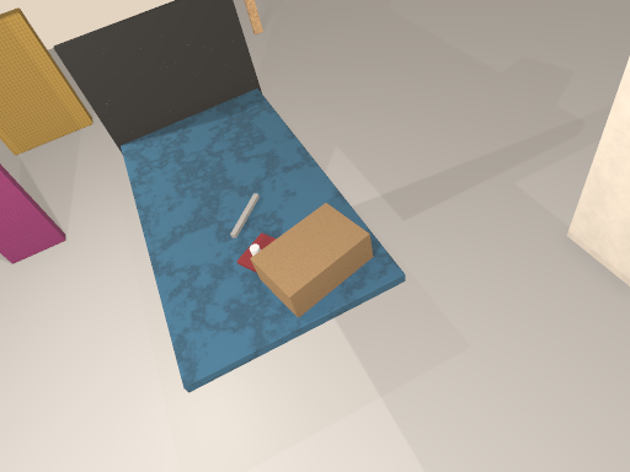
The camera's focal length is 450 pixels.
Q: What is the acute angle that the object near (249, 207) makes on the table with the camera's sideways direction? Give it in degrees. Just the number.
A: 71
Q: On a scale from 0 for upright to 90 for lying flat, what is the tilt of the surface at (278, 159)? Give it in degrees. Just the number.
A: 90
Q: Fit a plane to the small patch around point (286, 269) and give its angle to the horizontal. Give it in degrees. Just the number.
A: 0
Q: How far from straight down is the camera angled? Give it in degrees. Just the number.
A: 42
